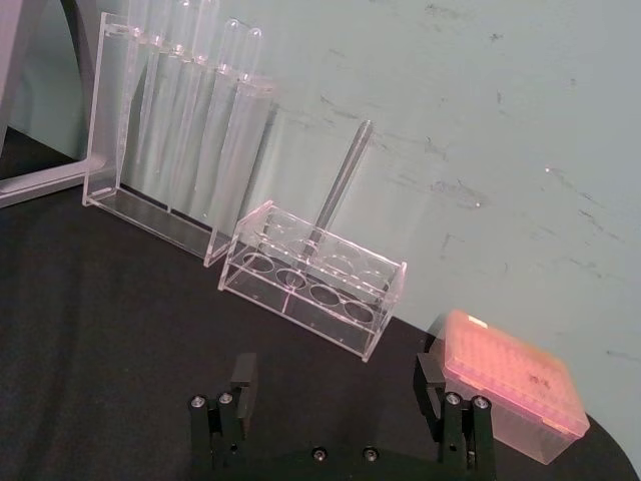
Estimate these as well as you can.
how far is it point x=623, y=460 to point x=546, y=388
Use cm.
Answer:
14.3
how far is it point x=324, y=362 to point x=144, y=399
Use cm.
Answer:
14.5
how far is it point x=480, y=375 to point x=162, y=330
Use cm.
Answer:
25.5
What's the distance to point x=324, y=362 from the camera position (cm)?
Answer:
33.8
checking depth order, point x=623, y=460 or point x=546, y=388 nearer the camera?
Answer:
point x=546, y=388
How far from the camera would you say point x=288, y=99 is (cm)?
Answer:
38.4
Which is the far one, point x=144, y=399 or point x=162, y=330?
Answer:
point x=162, y=330
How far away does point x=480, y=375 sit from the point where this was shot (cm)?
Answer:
31.8
